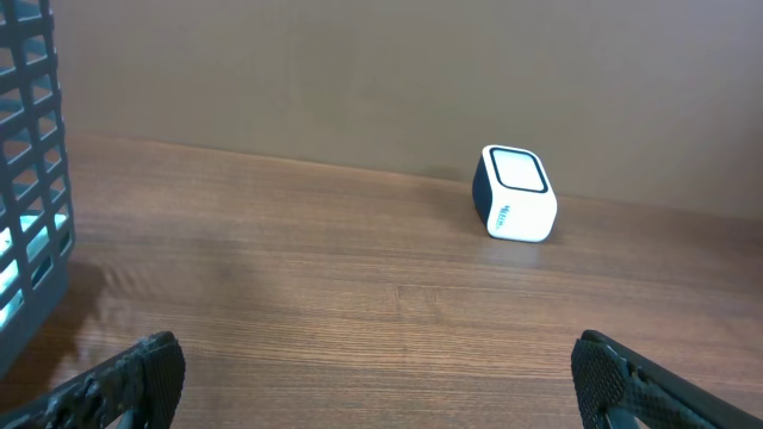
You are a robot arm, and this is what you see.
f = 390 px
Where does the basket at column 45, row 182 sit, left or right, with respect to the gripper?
left
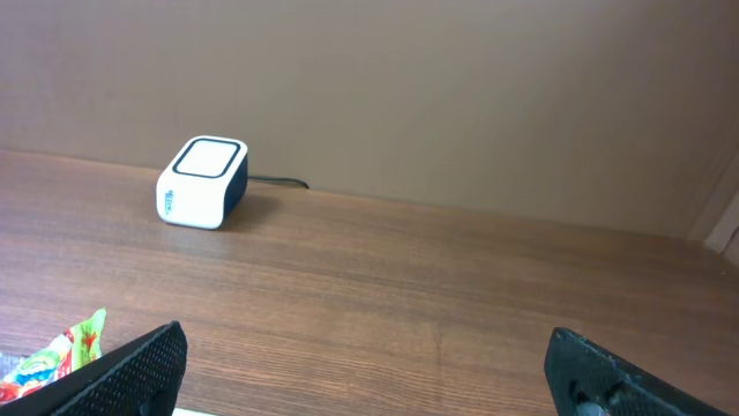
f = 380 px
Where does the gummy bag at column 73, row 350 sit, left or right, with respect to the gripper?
left
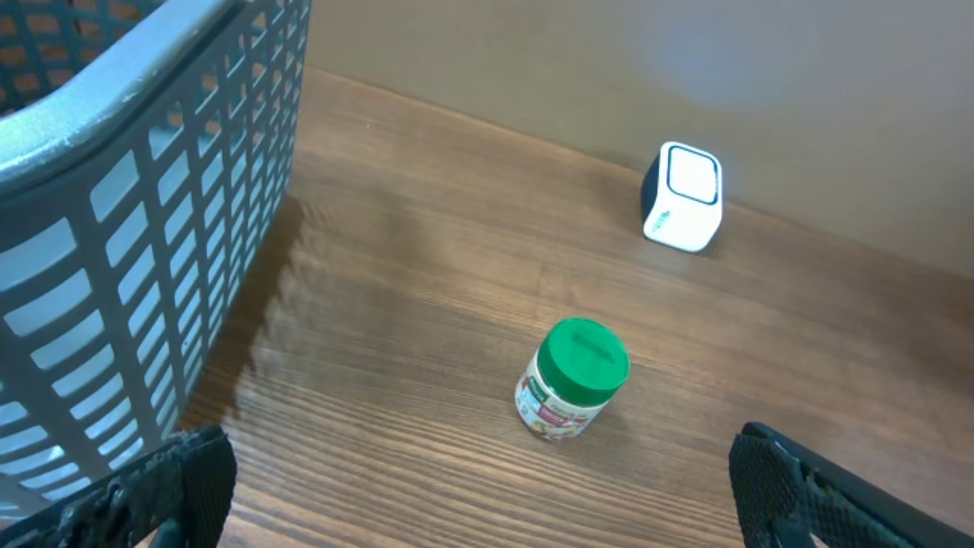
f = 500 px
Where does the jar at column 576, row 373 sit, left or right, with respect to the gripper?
right
